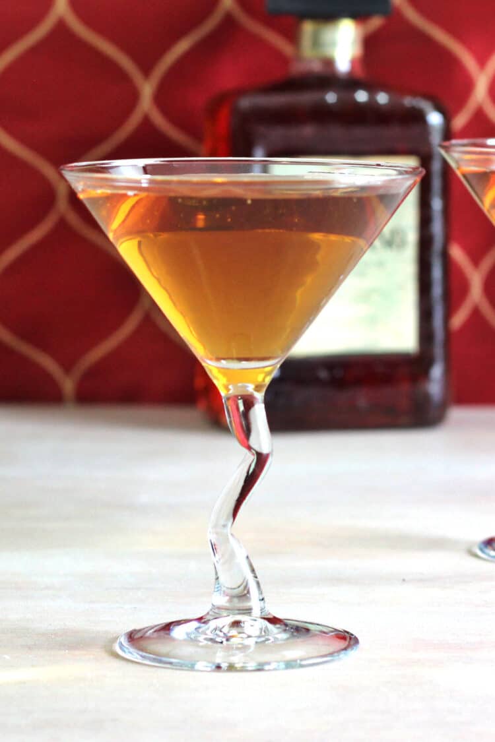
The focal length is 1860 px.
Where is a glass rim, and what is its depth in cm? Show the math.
Location: (198, 177)
Edges: (59, 168), (424, 171)
Size in the image = √((424 - 59)² + (171 - 168)²) = 365 px
Real size ≈ 11.4 cm
Distance = focal length × real size / size in the image = 1860 × 11.4 / 365 = 58.1 cm
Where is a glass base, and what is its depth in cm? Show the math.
Location: (235, 642)
Edges: (115, 647), (358, 642)
Size in the image = √((358 - 115)² + (647 - 642)²) = 243 px
Real size ≈ 7.7 cm
Distance = focal length × real size / size in the image = 1860 × 7.7 / 243 = 58.9 cm
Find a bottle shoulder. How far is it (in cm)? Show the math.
Location: (329, 98)
Edges: (214, 98), (445, 109)
Size in the image = √((445 - 214)² + (109 - 98)²) = 231 px
Real size ≈ 12.4 cm
Distance = focal length × real size / size in the image = 1860 × 12.4 / 231 = 99.8 cm
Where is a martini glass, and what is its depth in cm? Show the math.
Location: (239, 337)
Edges: (236, 667), (243, 162)
Size in the image = √((243 - 236)² + (667 - 162)²) = 505 px
Real size ≈ 15.9 cm
Distance = focal length × real size / size in the image = 1860 × 15.9 / 505 = 58.6 cm
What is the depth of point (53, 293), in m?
1.13
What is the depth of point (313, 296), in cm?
59.8
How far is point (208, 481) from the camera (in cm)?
87.6
